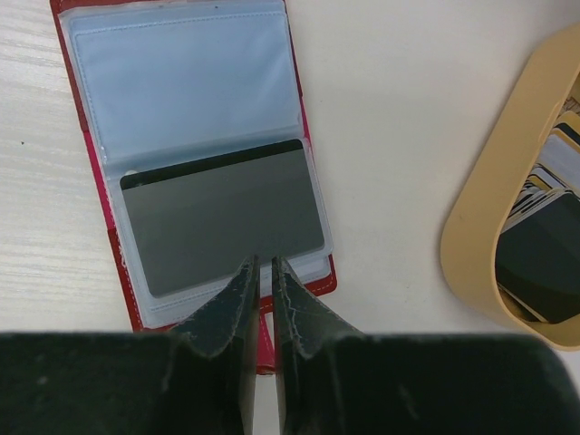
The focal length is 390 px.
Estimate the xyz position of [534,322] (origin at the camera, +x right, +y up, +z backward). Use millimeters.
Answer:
(139, -60, -230)

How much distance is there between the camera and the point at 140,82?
0.168 meters

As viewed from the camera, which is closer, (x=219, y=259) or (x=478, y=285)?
(x=219, y=259)

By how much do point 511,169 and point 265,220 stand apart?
128 millimetres

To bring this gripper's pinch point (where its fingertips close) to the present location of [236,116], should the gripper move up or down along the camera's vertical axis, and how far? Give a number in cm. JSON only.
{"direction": "up", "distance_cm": 6.4}

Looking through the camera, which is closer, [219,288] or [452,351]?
[452,351]

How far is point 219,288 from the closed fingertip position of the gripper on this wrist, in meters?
0.039

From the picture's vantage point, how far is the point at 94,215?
16.9 cm

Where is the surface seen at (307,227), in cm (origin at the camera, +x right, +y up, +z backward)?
(0.8, -0.5, -19.0)

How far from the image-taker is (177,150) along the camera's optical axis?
17.2cm

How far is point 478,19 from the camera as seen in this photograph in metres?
0.233

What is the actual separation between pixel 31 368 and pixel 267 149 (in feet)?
0.519

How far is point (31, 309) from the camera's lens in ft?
0.532

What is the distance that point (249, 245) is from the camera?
18.1 cm

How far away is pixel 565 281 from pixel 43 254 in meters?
0.258

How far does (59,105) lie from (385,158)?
0.161m

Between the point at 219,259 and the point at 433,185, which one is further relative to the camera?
the point at 433,185

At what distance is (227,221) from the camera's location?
6.95 inches

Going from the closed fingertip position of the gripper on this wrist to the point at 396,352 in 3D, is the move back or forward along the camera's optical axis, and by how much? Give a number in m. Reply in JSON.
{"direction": "back", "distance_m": 0.116}

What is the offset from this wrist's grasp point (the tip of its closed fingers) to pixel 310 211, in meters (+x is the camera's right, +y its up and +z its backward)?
(0.019, 0.020, -0.041)

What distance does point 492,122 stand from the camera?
0.790 ft

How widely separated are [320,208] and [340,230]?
0.024 metres

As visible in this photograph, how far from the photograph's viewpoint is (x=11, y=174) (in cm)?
15.7

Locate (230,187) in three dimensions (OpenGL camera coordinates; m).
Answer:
(-0.027, 0.014, -0.177)

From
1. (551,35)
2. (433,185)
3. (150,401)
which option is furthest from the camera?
(551,35)

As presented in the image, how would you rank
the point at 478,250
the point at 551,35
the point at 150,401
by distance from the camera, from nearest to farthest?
the point at 150,401 → the point at 478,250 → the point at 551,35

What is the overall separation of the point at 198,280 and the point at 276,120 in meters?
0.083
